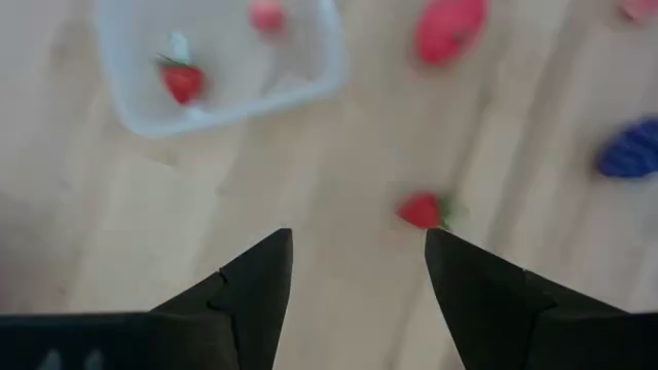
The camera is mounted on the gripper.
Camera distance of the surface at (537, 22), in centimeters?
30.0 cm
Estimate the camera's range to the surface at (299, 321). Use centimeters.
29.0 cm
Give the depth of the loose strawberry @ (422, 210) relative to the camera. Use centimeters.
28.4 cm
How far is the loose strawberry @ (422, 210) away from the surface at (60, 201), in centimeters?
31.7 cm
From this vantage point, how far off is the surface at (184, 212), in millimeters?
292 mm
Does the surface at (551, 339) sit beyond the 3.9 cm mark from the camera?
Yep
